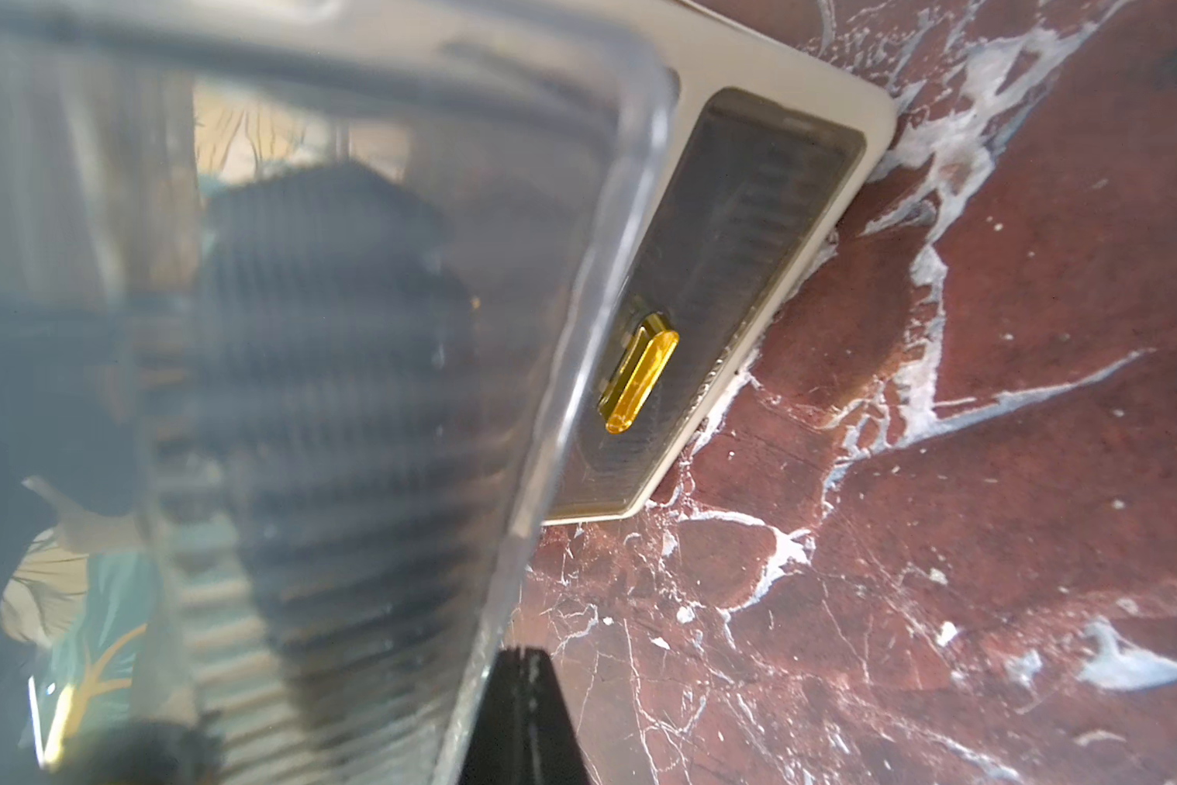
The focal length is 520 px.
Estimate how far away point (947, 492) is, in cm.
15.6
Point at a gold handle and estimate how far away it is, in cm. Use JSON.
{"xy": [650, 347], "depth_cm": 19.7}
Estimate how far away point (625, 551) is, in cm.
30.5
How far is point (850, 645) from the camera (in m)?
0.182
